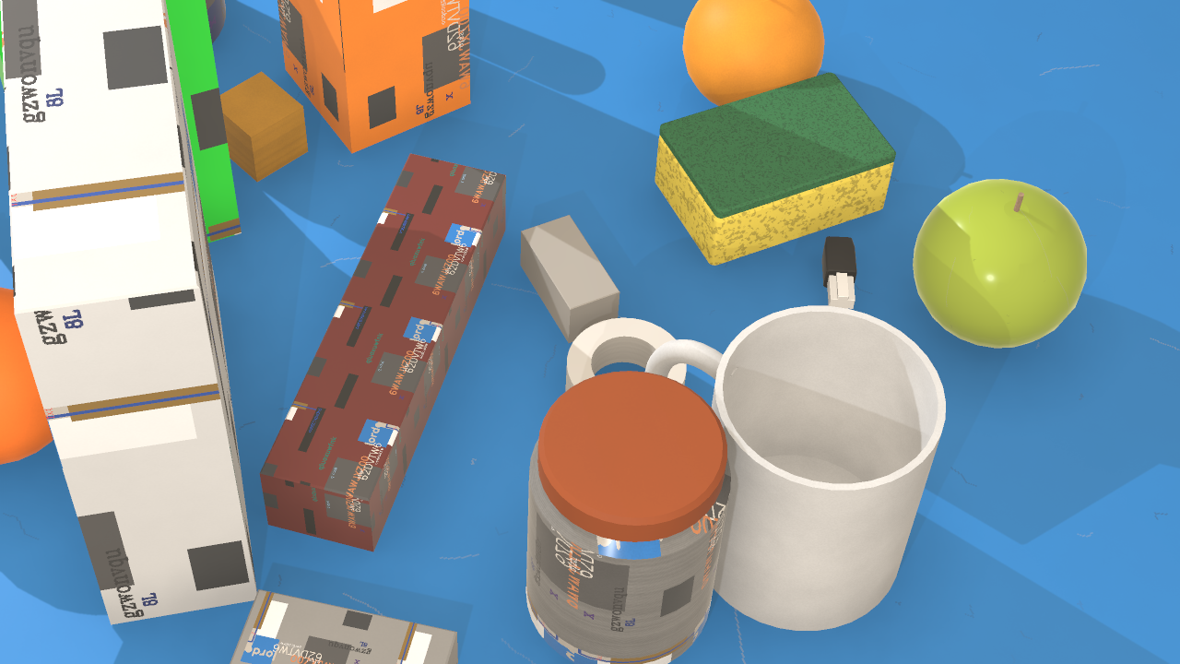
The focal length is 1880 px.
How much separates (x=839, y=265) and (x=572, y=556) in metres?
0.26

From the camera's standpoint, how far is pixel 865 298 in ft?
2.94

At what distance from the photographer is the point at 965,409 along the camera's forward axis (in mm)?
856

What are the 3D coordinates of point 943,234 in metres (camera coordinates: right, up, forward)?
(0.159, 0.044, 0.843)

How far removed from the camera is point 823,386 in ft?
2.60

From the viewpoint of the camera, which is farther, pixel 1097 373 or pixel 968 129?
pixel 968 129

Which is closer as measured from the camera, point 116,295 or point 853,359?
point 116,295

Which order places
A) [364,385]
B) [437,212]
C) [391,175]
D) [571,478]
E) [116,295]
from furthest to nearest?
[391,175] > [437,212] > [364,385] > [571,478] > [116,295]

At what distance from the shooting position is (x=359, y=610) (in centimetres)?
74.8

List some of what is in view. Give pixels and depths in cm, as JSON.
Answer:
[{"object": "box", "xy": [123, 302], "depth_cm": 62.0}, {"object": "block", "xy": [568, 276], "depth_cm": 86.4}]

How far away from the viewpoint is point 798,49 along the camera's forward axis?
36.53 inches

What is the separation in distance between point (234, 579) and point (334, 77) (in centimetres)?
27.3

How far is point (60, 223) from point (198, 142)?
0.714ft

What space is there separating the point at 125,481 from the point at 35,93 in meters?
0.15

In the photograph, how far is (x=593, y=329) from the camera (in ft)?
2.80

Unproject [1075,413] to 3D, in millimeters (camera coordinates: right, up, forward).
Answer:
(222, -37, 858)

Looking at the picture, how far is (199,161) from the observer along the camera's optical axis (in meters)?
0.86

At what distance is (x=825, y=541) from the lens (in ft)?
2.39
